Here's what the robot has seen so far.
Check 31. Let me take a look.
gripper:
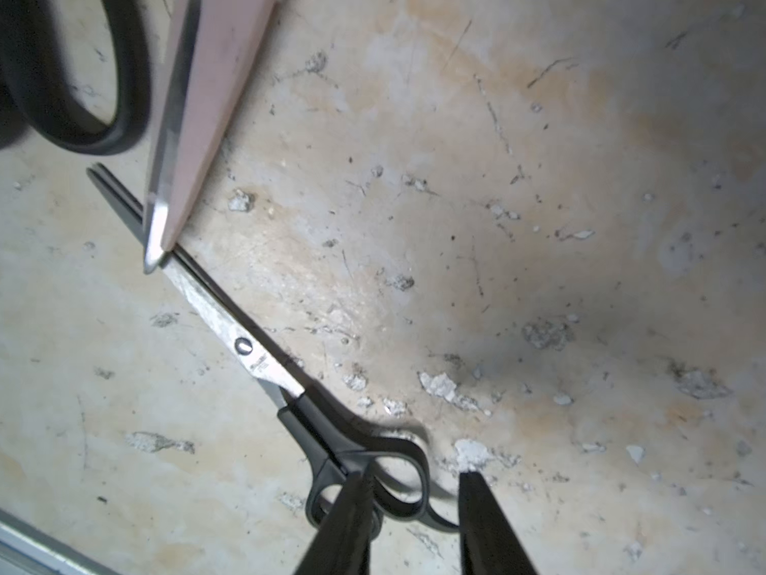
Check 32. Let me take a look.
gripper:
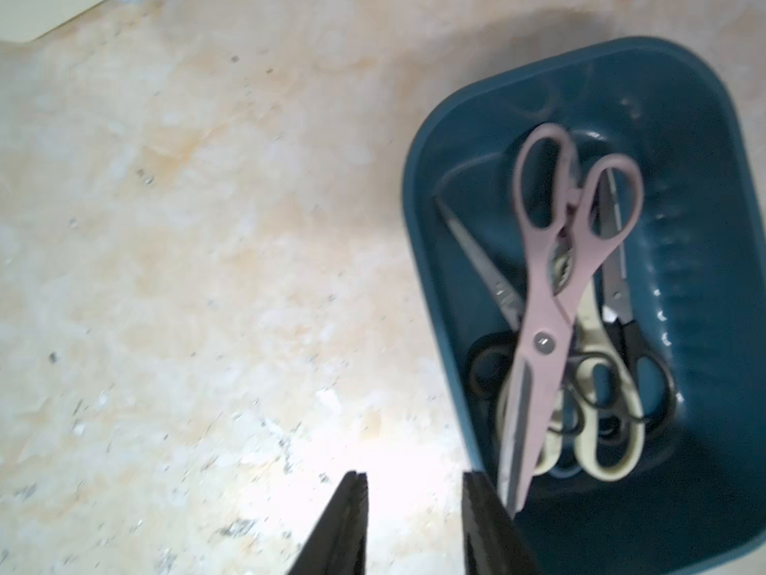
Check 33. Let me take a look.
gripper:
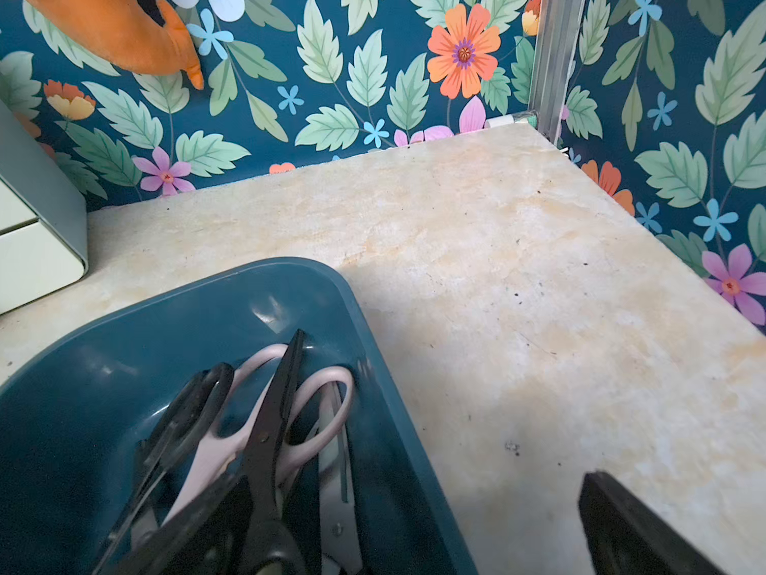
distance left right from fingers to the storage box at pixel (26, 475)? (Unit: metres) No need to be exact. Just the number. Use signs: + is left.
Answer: +0.17
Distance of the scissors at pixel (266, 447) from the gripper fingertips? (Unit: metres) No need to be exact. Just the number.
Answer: 0.09
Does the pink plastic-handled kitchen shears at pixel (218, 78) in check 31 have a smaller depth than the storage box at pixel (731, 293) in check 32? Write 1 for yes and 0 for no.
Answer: 1
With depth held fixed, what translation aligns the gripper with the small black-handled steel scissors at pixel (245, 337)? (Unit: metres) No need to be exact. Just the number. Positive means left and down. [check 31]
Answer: (+0.06, -0.03)
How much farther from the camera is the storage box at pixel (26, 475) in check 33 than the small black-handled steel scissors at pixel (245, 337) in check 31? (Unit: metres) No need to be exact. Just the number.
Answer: 0.03
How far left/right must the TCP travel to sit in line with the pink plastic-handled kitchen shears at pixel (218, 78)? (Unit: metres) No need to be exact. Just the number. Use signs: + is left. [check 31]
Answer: +0.05
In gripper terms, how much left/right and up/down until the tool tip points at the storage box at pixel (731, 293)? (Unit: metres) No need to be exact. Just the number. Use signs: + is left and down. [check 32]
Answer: (-0.17, -0.01)
